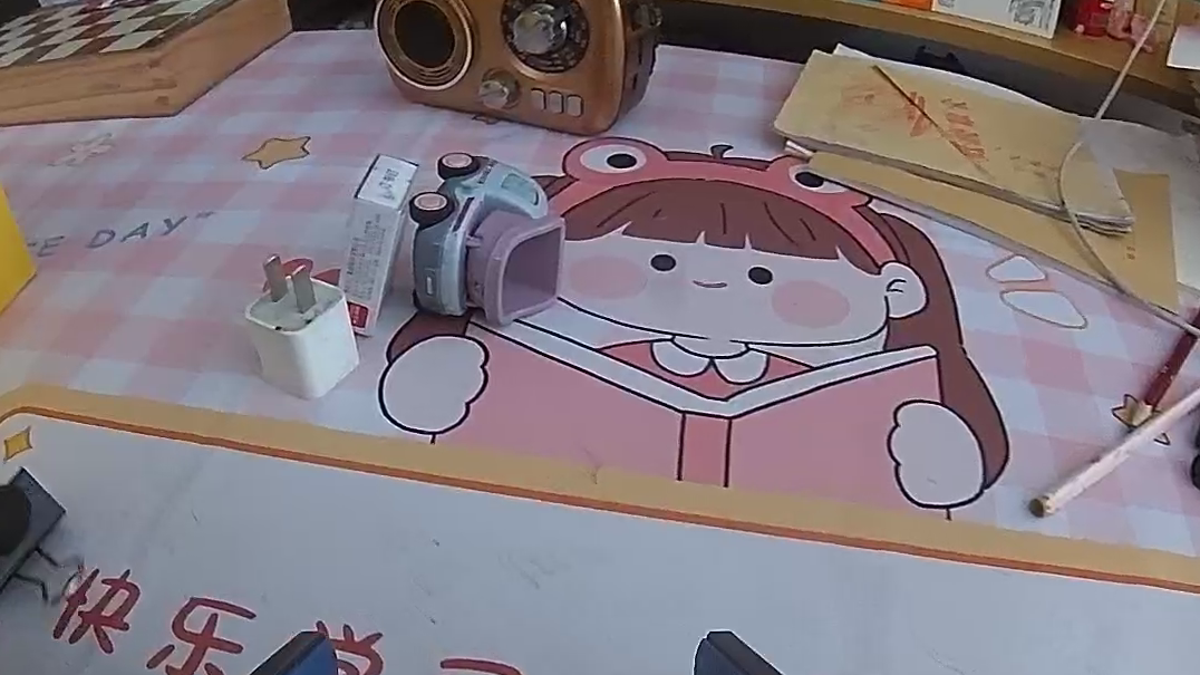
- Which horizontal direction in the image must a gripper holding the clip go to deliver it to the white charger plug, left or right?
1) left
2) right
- 2)
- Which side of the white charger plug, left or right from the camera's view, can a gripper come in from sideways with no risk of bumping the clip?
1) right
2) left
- 1)
